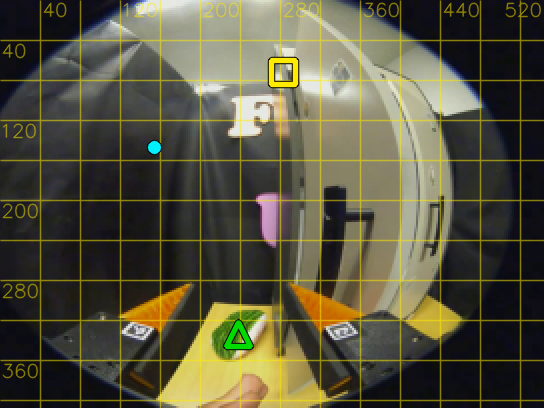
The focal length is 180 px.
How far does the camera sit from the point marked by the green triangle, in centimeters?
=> 41.4 cm.
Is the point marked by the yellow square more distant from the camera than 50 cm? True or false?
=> False.
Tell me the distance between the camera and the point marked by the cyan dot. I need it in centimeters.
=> 48.8 cm.
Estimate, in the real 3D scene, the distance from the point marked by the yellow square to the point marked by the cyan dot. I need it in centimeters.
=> 47.8 cm.
